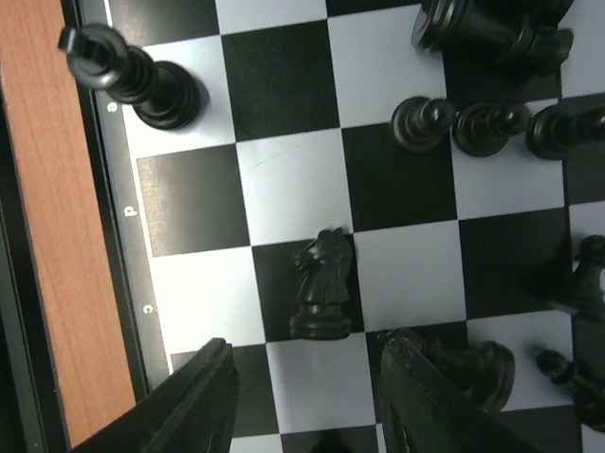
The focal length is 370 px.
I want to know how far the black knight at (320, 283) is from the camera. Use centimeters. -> Estimated at 10.5 cm.
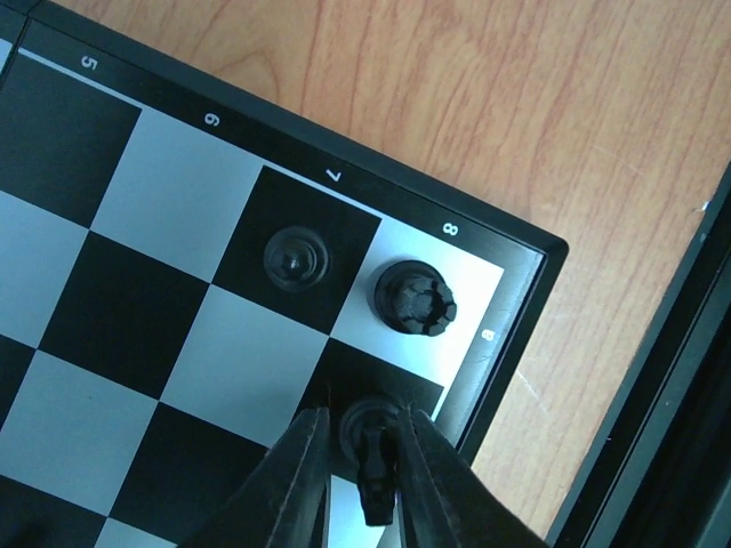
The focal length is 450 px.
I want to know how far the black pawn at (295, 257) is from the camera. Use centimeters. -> Estimated at 10.0 cm.
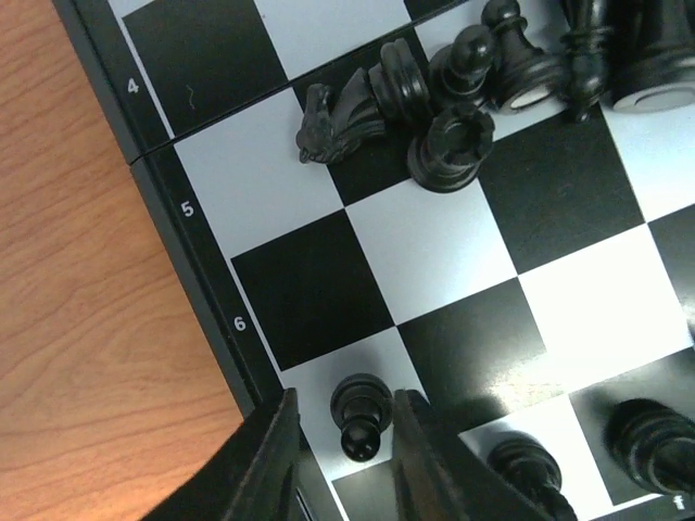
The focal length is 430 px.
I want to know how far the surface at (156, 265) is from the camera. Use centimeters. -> Estimated at 12.4 cm.
